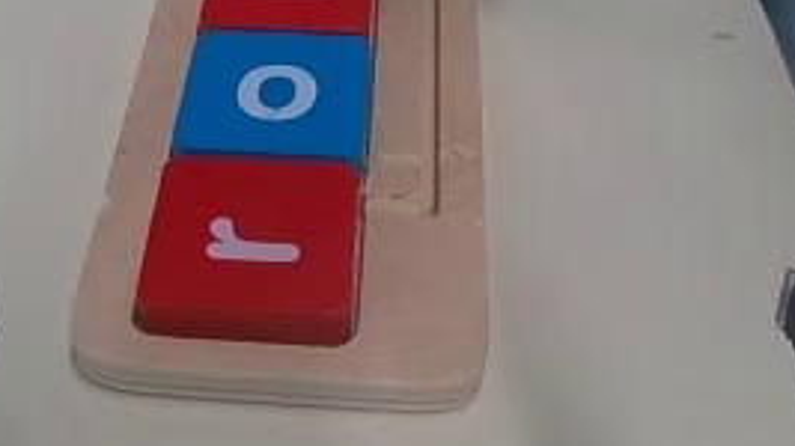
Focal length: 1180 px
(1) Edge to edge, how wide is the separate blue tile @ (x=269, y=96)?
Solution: 0.031 m
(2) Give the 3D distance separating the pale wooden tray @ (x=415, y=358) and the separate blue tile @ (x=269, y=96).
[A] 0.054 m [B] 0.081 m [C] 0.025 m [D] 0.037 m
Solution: [A]
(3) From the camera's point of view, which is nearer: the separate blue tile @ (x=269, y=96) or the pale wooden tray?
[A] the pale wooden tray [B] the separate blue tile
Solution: [A]
